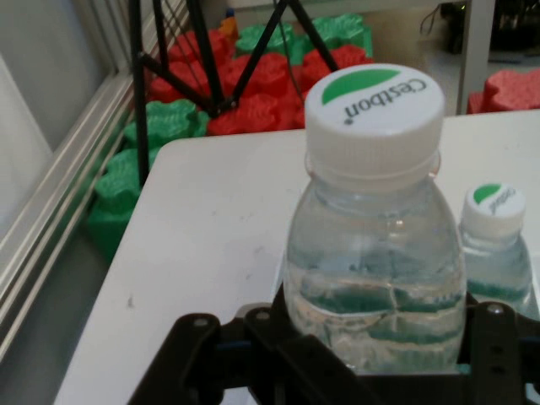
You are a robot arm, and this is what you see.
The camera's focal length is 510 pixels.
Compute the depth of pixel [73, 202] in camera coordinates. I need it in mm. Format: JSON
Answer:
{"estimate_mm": 739}
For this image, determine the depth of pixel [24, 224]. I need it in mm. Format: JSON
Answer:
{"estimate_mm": 676}
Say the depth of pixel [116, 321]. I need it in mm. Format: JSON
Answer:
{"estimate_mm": 508}
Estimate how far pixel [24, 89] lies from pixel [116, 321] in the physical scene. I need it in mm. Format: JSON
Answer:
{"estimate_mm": 436}
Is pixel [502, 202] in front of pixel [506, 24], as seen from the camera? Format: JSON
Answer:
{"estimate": true}
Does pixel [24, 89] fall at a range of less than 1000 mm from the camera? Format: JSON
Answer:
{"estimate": true}
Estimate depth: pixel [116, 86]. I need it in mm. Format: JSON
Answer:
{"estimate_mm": 948}
